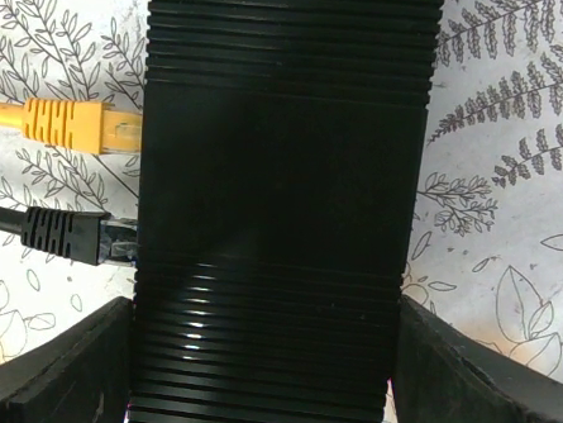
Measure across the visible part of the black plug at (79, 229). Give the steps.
Real size ≈ 1.3 cm
Endpoints: (77, 261), (81, 212)
Apparent size = sqrt((81 - 77)^2 + (261 - 212)^2) = 49 px
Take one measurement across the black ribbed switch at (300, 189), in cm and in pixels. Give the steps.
Real size ≈ 6.2 cm
Endpoints: (140, 179), (414, 197)
Apparent size = sqrt((414 - 140)^2 + (197 - 179)^2) = 275 px
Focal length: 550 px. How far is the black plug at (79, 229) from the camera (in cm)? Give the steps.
Depth = focal length * real size / apparent size = 550 * 1.3 / 49 = 14.6 cm
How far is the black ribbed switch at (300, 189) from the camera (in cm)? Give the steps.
Depth = focal length * real size / apparent size = 550 * 6.2 / 275 = 12.4 cm
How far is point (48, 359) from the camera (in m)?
0.098
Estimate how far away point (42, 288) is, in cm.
17.6
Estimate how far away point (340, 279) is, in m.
0.128
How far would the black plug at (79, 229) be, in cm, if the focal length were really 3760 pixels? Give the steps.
Depth = focal length * real size / apparent size = 3760 * 1.3 / 49 = 99.8 cm
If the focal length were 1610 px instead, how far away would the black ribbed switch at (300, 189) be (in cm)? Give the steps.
Depth = focal length * real size / apparent size = 1610 * 6.2 / 275 = 36.3 cm
